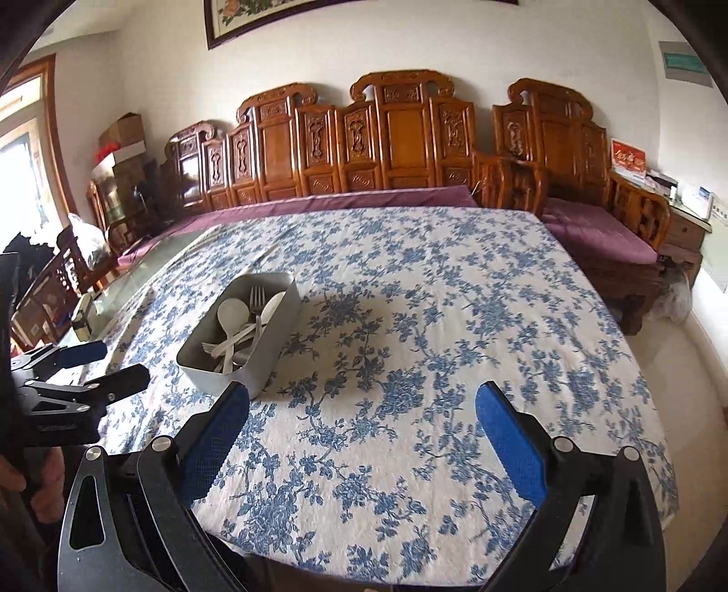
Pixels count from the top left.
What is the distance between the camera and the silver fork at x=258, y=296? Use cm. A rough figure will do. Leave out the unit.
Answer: 45
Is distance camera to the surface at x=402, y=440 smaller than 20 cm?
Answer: No.
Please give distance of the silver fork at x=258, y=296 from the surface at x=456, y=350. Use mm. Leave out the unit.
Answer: 325
